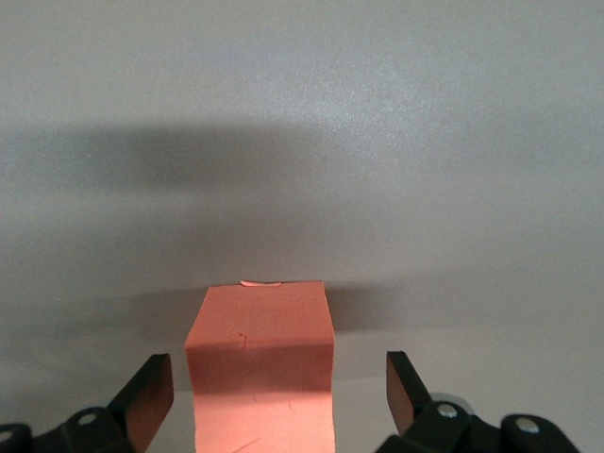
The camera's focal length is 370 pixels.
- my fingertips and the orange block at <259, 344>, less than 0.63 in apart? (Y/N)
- N
